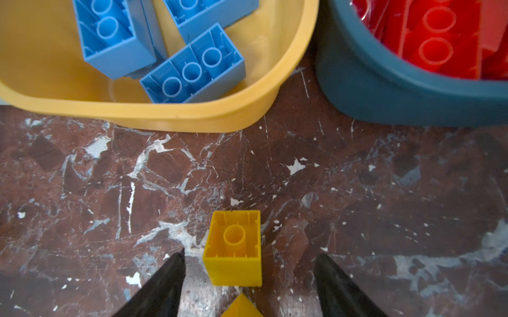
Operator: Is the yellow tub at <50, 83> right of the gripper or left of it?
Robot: left
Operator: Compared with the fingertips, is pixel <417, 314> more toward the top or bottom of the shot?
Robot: bottom
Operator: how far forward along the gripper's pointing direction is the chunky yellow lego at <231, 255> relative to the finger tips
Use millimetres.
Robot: approx. 7 mm
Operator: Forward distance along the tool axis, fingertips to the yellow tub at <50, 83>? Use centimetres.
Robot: approx. 5.3 cm
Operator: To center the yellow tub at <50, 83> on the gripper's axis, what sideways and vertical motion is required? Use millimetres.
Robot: 114 mm to the left and 78 mm up
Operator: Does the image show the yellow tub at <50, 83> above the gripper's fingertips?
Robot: yes
